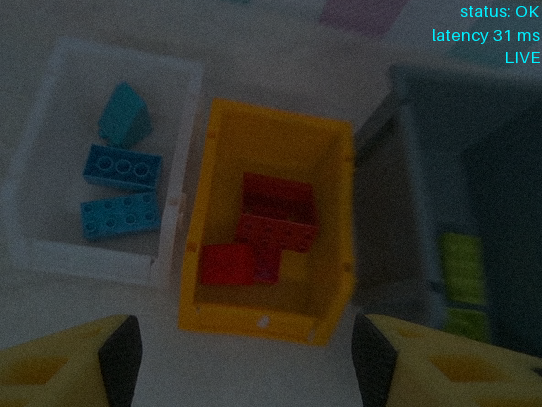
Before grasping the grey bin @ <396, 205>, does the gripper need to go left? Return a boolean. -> false
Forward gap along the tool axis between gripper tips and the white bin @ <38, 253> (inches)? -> 6.0 inches
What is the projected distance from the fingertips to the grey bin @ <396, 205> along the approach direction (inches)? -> 6.7 inches
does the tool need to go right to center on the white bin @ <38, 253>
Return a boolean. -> false
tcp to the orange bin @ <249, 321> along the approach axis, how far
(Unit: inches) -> 5.4 inches
